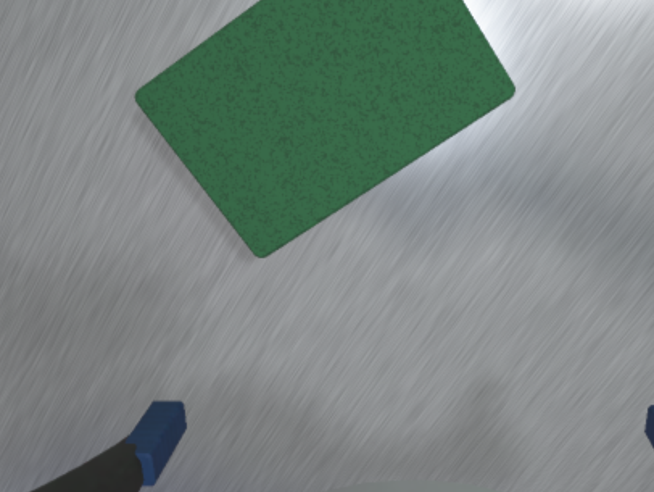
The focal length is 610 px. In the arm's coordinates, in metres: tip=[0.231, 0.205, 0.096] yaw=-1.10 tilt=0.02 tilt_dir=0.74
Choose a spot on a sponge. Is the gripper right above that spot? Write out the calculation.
Sponge: at (327, 84)
Going straight down, the gripper lands at: (419, 278)
Error right in the image ≈ -0.026 m
Error up in the image ≈ 0.070 m
Image right, in the arm's axes = (cos(yaw), sin(yaw)) = (cos(-1.10), sin(-1.10)) = (0.454, -0.891)
Image up, in the arm's axes = (-sin(yaw), cos(yaw)) = (0.891, 0.454)
Move = error right · image right + error up · image up = -0.026 · (0.454, -0.891) + 0.070 · (0.891, 0.454) = (0.051, 0.055) m
New position = tip + move = (0.231, 0.205) + (0.051, 0.055) = (0.282, 0.260) m
Length of the move = √(0.051² + 0.055²) = 0.075 m
Lined up (within 0.02 m)? 0.075 ≥ 0.02, so no
